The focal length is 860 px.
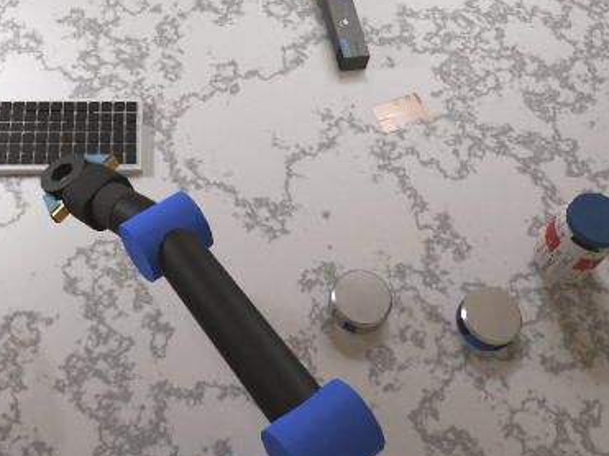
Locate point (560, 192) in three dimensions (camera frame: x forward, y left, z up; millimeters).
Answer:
(1377, -397, 56)

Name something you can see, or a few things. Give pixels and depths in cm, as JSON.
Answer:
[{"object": "card", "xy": [401, 112], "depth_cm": 140.2}, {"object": "can", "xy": [488, 319], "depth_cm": 122.1}, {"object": "jar", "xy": [580, 237], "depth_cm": 119.9}, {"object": "box", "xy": [342, 22], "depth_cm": 142.4}]

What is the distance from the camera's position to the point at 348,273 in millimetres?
1220

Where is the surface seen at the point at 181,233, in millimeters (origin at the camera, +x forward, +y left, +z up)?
(915, 131, -6)

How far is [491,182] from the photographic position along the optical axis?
1366 millimetres

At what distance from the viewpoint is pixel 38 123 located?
1.273m

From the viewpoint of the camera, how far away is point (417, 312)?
4.094 feet

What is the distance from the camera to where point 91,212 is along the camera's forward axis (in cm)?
100.9

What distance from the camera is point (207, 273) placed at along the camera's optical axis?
0.871m

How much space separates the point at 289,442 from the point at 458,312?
22.32 inches

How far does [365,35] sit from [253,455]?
726 mm

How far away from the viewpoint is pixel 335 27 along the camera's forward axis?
1417 mm

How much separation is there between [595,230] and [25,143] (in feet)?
2.677

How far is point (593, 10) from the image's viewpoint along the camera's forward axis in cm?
156.9
